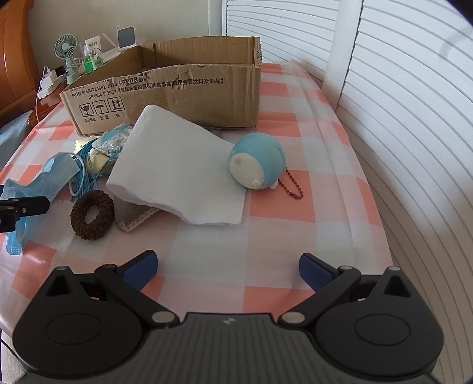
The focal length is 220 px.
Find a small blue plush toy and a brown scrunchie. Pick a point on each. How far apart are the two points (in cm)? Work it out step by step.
Small blue plush toy: pixel (257, 157), depth ≈ 16.0 cm
Brown scrunchie: pixel (92, 231), depth ≈ 15.2 cm
Difference in the image plane ≈ 14.2 cm
Depth difference = 16.0 − 15.2 = 0.8 cm
Straight-line distance = √(difference in the image plane² + depth difference²) = √(14.2² + 0.8²) = 14.2 cm
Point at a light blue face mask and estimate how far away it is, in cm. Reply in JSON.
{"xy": [61, 167], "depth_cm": 16.9}
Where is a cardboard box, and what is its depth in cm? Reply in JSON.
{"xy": [206, 79], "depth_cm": 19.2}
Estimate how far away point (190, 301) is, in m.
0.13
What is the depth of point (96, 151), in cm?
19.3
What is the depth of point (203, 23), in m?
0.77
